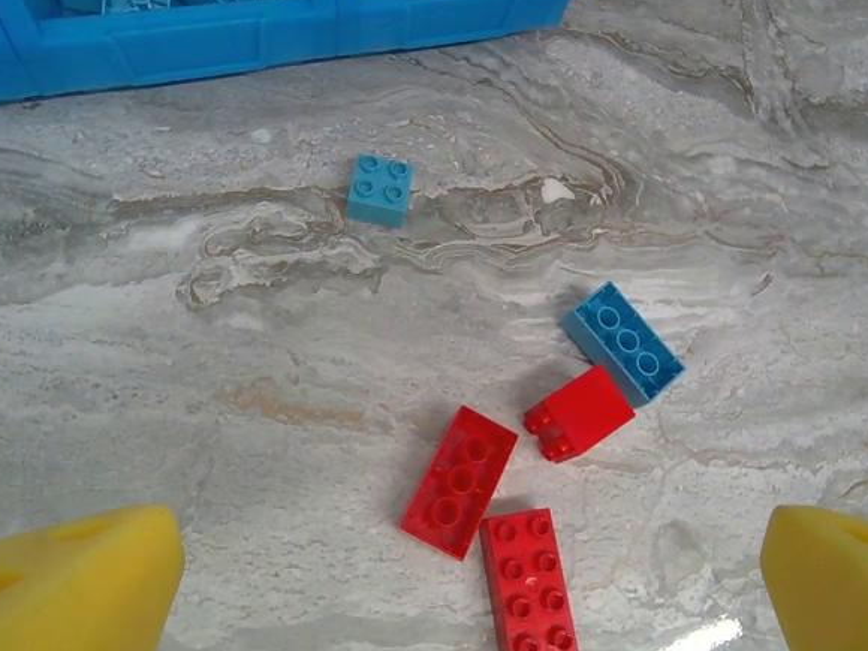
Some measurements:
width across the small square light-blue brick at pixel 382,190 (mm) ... 31
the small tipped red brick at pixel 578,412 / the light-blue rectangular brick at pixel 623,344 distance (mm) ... 60
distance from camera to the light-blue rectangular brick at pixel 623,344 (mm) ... 325
